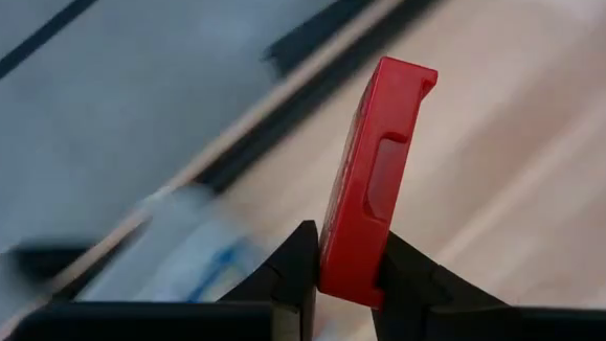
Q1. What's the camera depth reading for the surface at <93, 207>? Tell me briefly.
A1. The surface at <93, 207> sits 113.0 cm from the camera.

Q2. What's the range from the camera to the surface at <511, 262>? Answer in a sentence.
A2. The picture puts the surface at <511, 262> at a depth of 24.5 cm.

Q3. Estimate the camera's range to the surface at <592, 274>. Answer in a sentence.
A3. The picture puts the surface at <592, 274> at a depth of 23.9 cm.

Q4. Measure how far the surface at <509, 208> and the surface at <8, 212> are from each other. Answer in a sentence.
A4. The direct distance between the surface at <509, 208> and the surface at <8, 212> works out to 146.6 cm.

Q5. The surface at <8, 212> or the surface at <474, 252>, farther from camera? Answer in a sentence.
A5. Between the surface at <8, 212> and the surface at <474, 252>, the object deeper in the scene is the surface at <8, 212>.

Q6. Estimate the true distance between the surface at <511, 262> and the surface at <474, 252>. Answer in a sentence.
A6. The direct distance between the surface at <511, 262> and the surface at <474, 252> works out to 2.7 cm.

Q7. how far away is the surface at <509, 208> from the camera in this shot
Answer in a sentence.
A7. In camera coordinates, the surface at <509, 208> has a depth of 25.3 cm.

